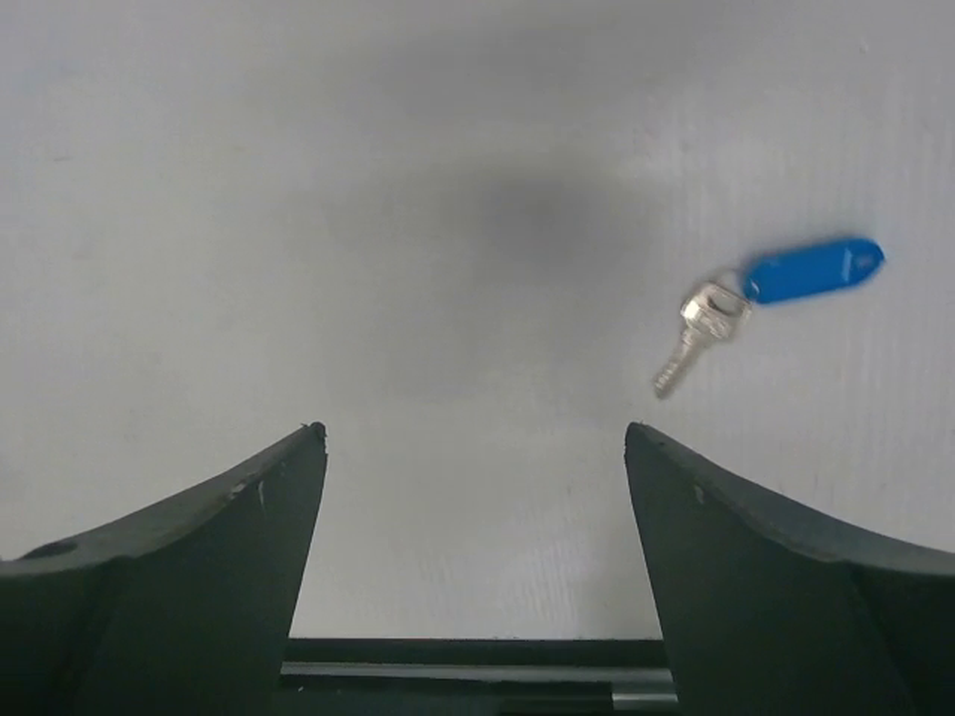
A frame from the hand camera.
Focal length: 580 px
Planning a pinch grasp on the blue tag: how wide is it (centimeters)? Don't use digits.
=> two centimetres
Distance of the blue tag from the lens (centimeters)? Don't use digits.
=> twenty-one centimetres
